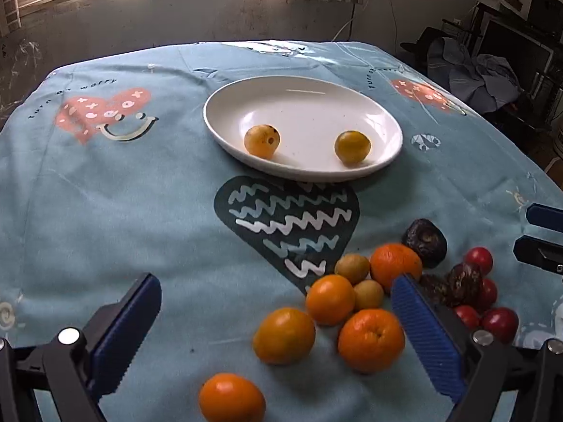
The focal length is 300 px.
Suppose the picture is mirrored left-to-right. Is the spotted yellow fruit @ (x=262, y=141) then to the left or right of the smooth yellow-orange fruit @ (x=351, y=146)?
right

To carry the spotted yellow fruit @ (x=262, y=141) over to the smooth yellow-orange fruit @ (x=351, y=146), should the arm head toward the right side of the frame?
yes

